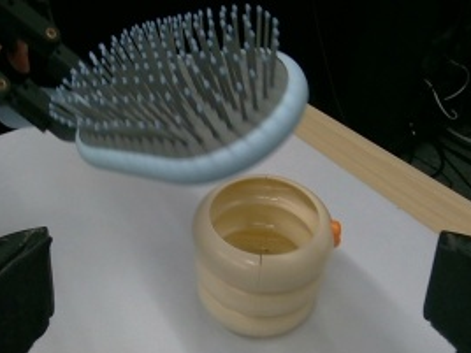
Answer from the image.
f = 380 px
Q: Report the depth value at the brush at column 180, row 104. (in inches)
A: Close to 5.5 inches.
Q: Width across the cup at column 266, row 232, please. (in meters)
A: Best guess: 0.096 meters.
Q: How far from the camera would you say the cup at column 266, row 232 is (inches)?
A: Close to 12.6 inches.
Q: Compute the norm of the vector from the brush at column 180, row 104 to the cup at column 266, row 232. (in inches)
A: The distance is about 7.9 inches.
